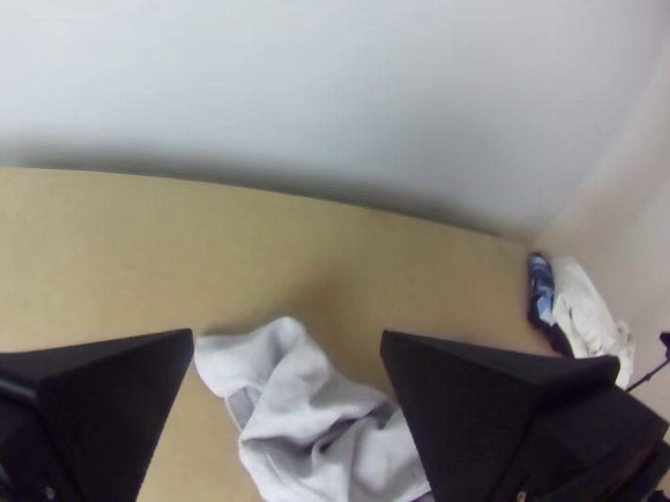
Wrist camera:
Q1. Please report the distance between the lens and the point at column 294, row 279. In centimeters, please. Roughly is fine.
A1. 33 cm

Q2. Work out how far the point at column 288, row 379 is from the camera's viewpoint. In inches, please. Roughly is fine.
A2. 8 in

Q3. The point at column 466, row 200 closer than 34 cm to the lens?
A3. nope

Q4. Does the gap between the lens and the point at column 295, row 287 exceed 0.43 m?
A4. nope

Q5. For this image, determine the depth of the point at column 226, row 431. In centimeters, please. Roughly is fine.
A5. 20 cm

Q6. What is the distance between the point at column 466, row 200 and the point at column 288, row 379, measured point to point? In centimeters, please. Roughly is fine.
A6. 75 cm

